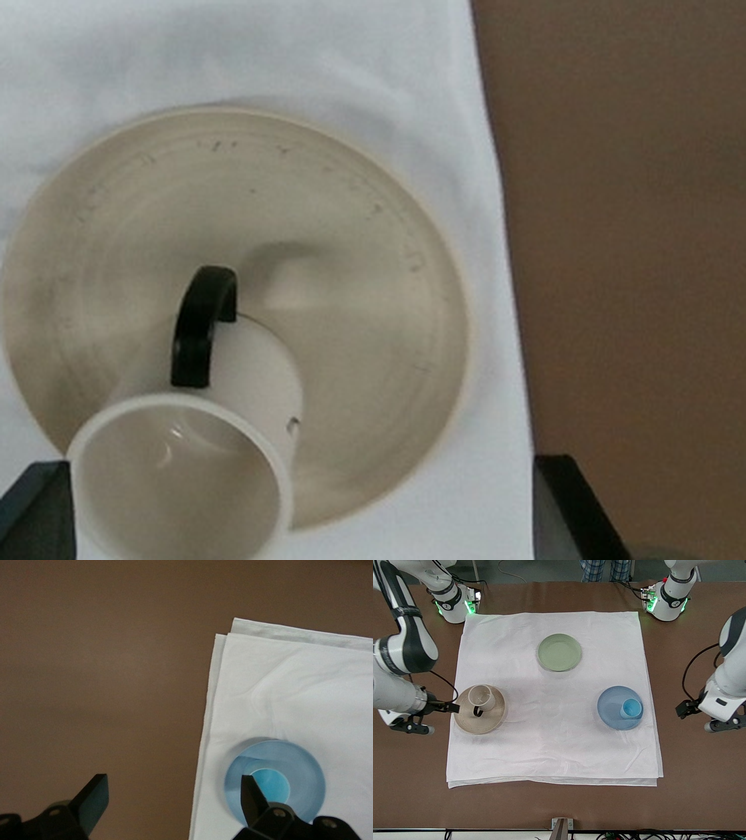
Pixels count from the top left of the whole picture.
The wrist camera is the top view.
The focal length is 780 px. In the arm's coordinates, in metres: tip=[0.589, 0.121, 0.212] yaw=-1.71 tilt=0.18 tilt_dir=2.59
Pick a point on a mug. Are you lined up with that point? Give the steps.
Mug: at (190, 484)
Going straight down, the gripper lands at: (361, 188)
Error right in the image: about -0.091 m
Error up in the image: about -0.161 m
Image right, in the arm's axes = (cos(yaw), sin(yaw)) = (cos(-1.71), sin(-1.71)) = (-0.139, -0.990)
Image up, in the arm's axes = (-sin(yaw), cos(yaw)) = (0.990, -0.139)
Move = error right * image right + error up * image up = -0.091 * (-0.139, -0.990) + (-0.161) * (0.990, -0.139) = (-0.147, 0.112) m
Target = tip + move = (0.589, 0.121) + (-0.147, 0.112) = (0.442, 0.233) m
Length of the move = sqrt((-0.147)^2 + 0.112^2) = 0.185 m
Lined up (within 0.02 m)? 0.185 >= 0.02, so no
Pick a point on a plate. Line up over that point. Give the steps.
Plate: at (341, 236)
Going straight down, the gripper lands at: (361, 188)
Error right in the image: about -0.010 m
Error up in the image: about -0.025 m
Image right, in the arm's axes = (cos(yaw), sin(yaw)) = (cos(-1.71), sin(-1.71)) = (-0.139, -0.990)
Image up, in the arm's axes = (-sin(yaw), cos(yaw)) = (0.990, -0.139)
Move = error right * image right + error up * image up = -0.010 * (-0.139, -0.990) + (-0.025) * (0.990, -0.139) = (-0.023, 0.013) m
Target = tip + move = (0.589, 0.121) + (-0.023, 0.013) = (0.566, 0.134) m
Length of the move = sqrt((-0.023)^2 + 0.013^2) = 0.026 m
Lined up to begin with (within 0.02 m)? 0.026 >= 0.02, so no
